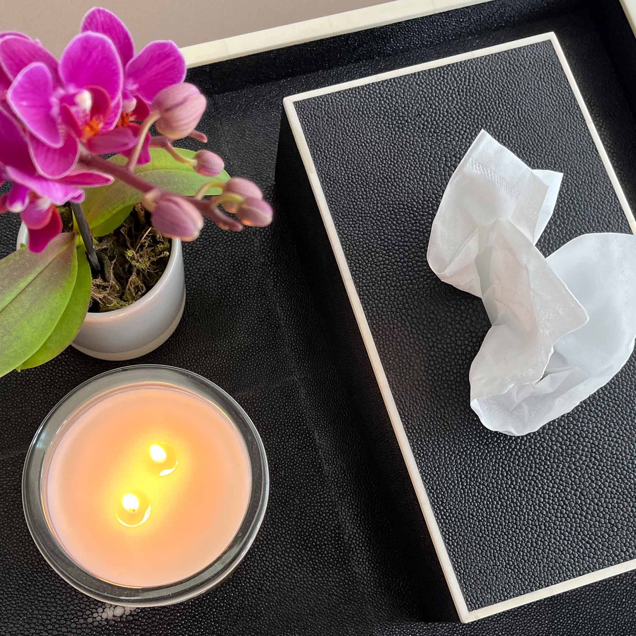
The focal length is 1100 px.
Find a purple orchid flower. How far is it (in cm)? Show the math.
Pixel: (139, 65)
Edges: (96, 7), (158, 91)
Size in the image = sqrt((158 - 96)^2 + (91 - 7)^2) = 104 px
Physical size ≈ 3.7 cm
Distance from the camera = focal length * physical size / size in the image = 1100 * 3.7 / 104 = 39.1 cm
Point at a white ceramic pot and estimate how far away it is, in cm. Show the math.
Pixel: (135, 317)
Edges: (72, 343), (185, 294)
Size in the image = sqrt((185 - 72)^2 + (343 - 294)^2) = 123 px
Physical size ≈ 5.8 cm
Distance from the camera = focal length * physical size / size in the image = 1100 * 5.8 / 123 = 51.9 cm
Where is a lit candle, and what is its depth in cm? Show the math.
Pixel: (147, 486)
Edges: (57, 539), (238, 432)
Size in the image = sqrt((238 - 57)^2 + (539 - 432)^2) = 210 px
Physical size ≈ 9.9 cm
Distance from the camera = focal length * physical size / size in the image = 1100 * 9.9 / 210 = 51.9 cm
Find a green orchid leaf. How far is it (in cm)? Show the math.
Pixel: (151, 174)
Edges: (83, 209), (224, 171)
Size in the image = sqrt((224 - 83)^2 + (209 - 171)^2) = 146 px
Physical size ≈ 6.2 cm
Distance from the camera = focal length * physical size / size in the image = 1100 * 6.2 / 146 = 46.7 cm
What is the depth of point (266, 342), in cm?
58.4
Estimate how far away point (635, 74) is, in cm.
64.2
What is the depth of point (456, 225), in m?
0.52
